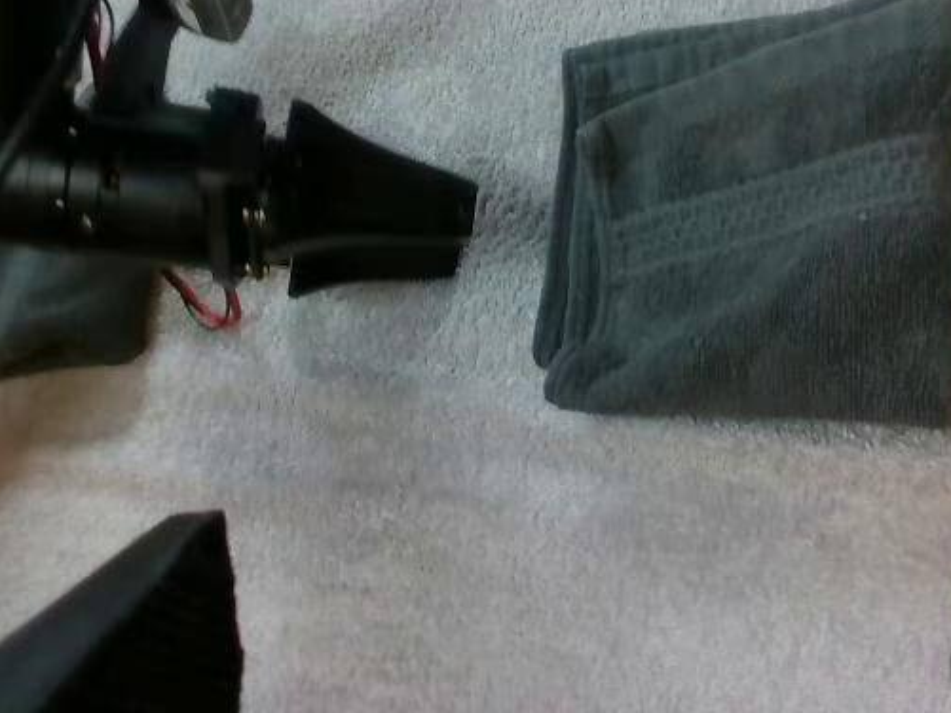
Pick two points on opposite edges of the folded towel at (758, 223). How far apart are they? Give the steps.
Actual span ≈ 14.9 cm
Opposite edges: (751, 418), (767, 18)
Span in the image = √((767 - 751)² + (418 - 18)²) = 400 px
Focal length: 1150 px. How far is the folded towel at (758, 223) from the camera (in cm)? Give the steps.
Depth = focal length × actual span / span in the image = 1150 × 14.9 / 400 = 42.8 cm
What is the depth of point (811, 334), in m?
0.381
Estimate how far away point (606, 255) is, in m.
0.434
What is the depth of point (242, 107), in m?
0.378
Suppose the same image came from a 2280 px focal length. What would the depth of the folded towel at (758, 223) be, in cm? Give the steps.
Depth = focal length × actual span / span in the image = 2280 × 14.9 / 400 = 84.9 cm
